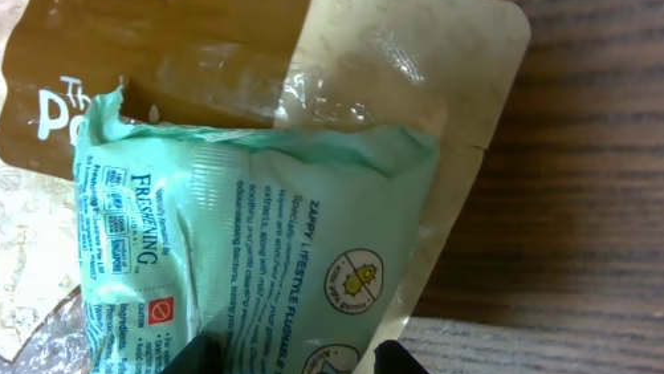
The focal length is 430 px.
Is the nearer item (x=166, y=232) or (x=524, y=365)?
(x=166, y=232)

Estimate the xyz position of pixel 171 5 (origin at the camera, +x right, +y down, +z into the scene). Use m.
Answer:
(-0.036, -0.040, 0.095)

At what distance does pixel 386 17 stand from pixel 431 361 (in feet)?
0.27

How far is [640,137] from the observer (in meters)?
0.08

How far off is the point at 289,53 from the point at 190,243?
4.4cm

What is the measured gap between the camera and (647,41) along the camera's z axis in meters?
0.08

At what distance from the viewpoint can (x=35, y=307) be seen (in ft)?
0.35

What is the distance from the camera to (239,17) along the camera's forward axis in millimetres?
92

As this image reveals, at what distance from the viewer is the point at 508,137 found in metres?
0.09

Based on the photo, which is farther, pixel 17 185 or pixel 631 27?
pixel 17 185

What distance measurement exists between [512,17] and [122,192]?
83 mm

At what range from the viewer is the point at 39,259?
10.4 centimetres

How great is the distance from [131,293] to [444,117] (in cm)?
7.3

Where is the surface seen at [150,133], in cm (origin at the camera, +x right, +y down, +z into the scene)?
(-3.7, -1.1, 8.5)

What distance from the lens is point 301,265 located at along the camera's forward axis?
0.08m

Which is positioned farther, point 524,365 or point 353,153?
point 524,365

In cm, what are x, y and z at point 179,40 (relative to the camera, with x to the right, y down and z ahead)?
(-3.4, -3.2, 9.4)

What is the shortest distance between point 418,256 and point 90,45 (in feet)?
0.30

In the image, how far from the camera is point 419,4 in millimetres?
86

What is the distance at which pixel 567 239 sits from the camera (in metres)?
0.09

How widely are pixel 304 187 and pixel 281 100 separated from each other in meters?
0.02
